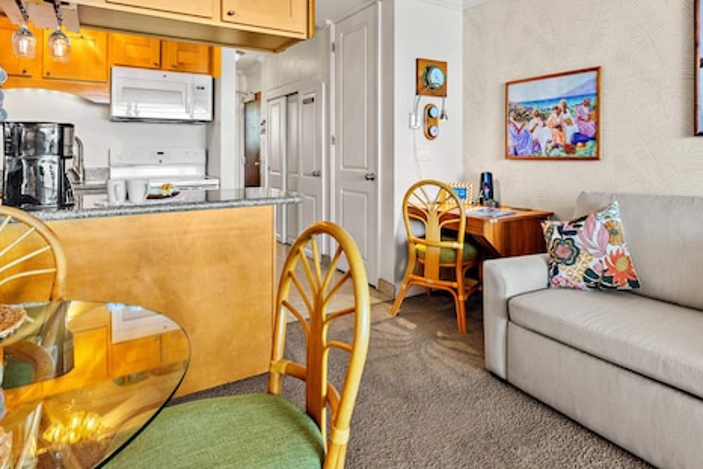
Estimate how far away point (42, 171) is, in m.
1.768
